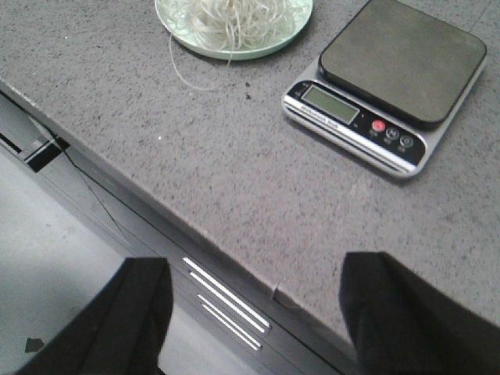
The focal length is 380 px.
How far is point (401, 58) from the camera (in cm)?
39.0
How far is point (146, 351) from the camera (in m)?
0.084
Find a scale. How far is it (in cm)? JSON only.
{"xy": [384, 90], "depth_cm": 37.0}
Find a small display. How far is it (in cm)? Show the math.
Location: (336, 107)
Edge pixels: (307, 91), (354, 117)
Span in pixels = sqrt((354 - 307)^2 + (117 - 91)^2) = 54 px
Actual span ≈ 5.3 cm
Distance = focal length * actual span / span in pixels = 380 * 5.3 / 54 = 37.3 cm
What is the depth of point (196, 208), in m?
0.343
